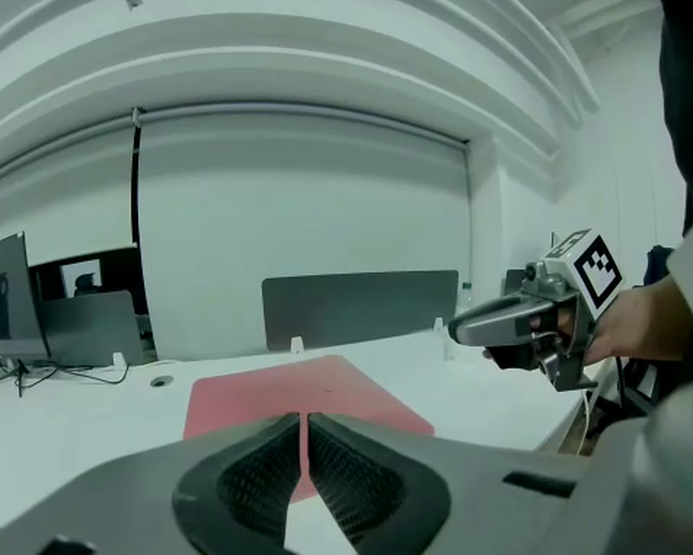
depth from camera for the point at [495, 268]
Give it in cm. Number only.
119.9
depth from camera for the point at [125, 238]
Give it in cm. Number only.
64.1
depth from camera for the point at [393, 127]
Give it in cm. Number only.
106.1
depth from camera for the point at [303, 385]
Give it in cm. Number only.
49.7
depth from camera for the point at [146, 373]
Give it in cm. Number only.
44.8
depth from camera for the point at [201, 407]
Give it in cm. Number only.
36.2
